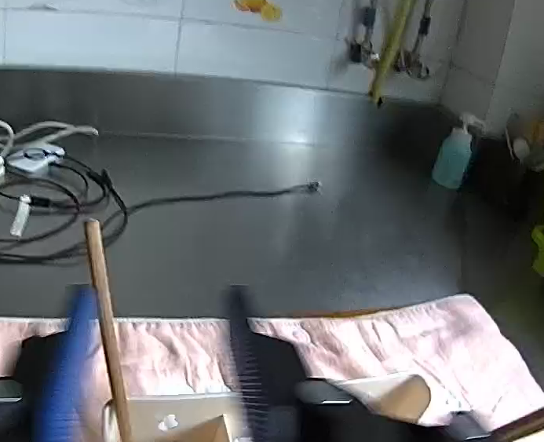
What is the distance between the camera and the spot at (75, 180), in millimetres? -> Approx. 696 millimetres
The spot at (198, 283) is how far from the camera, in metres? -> Approx. 0.568 metres
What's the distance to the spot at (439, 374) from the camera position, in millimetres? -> Approx. 496 millimetres
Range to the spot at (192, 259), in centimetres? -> Approx. 60.4 centimetres
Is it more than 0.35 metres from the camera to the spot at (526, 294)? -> Yes
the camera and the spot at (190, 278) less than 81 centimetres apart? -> Yes
